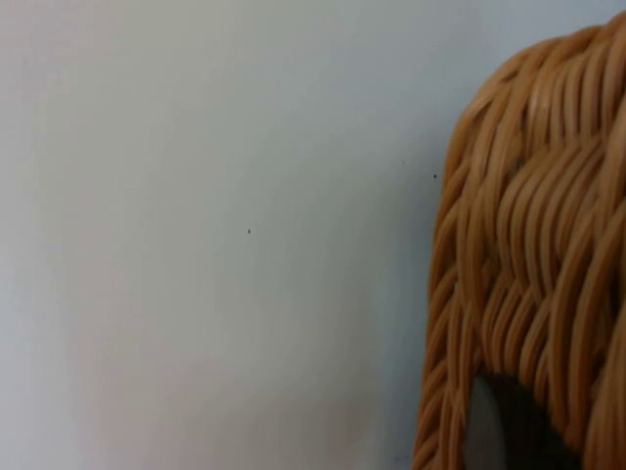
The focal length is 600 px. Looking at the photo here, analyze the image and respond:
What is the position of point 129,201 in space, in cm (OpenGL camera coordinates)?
(-5.7, 1.4, -18.4)

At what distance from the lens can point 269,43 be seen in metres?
0.200

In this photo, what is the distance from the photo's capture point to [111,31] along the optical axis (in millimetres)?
169

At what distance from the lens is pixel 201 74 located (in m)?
0.189

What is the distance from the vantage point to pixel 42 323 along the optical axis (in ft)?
0.579

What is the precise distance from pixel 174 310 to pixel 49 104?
0.076 metres

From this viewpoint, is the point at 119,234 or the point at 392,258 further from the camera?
the point at 392,258

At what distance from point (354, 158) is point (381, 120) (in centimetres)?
2.0

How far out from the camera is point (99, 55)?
16.8 cm

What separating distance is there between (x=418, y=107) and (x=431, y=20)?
3.6 cm

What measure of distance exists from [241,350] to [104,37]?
116 mm

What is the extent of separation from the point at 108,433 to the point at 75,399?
0.062 feet

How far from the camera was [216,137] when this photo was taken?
0.647ft

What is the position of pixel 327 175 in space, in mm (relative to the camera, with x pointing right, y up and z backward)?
(4, 27, -231)

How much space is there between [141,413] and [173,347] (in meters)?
0.025

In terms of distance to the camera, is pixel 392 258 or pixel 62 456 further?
pixel 392 258

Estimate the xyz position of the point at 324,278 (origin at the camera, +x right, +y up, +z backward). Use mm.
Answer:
(3, -13, -242)

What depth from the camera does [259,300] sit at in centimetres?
22.4

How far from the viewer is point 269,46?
200mm

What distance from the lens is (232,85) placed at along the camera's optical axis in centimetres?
19.6
